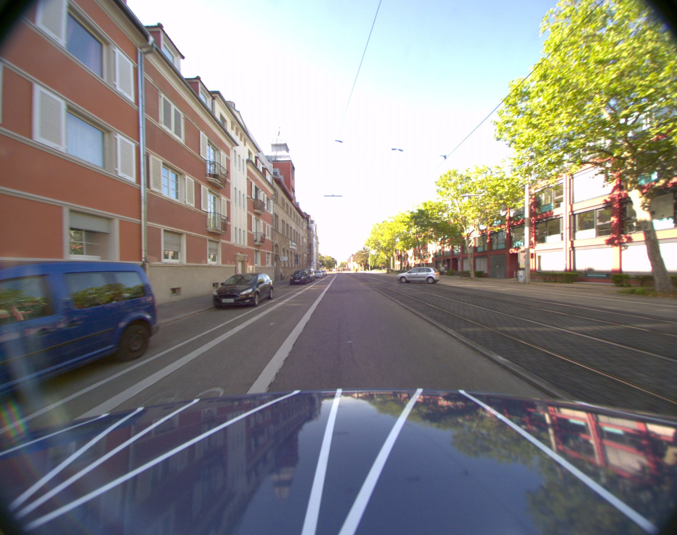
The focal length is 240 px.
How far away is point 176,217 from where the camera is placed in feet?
38.8

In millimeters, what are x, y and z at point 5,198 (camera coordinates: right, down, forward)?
(-8118, -1730, 5777)

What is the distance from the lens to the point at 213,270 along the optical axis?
15052mm

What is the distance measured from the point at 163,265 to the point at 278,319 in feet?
22.5

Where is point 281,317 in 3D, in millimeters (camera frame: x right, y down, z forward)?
(-2097, 1677, 8531)

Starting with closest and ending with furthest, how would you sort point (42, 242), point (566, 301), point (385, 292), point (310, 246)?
point (42, 242) < point (566, 301) < point (385, 292) < point (310, 246)

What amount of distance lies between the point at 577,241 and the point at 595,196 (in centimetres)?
374

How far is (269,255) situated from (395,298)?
19.3m

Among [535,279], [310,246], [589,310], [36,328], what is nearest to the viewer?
[36,328]

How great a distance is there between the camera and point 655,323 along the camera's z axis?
19.9 ft

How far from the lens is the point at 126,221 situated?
29.6ft

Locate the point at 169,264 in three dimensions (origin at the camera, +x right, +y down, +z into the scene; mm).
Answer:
(-8294, -272, 11549)

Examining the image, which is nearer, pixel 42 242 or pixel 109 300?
pixel 109 300

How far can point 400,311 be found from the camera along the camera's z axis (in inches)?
353

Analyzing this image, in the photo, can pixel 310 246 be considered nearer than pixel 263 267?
No

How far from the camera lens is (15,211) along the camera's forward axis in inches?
235

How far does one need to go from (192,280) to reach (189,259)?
3.63 ft

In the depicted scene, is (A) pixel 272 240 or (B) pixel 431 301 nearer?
(B) pixel 431 301

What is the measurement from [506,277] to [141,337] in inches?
1373

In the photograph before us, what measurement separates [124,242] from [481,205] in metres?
28.0

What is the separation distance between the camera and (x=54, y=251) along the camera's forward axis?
6788mm

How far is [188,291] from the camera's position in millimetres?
12544

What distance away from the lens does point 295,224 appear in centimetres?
4284
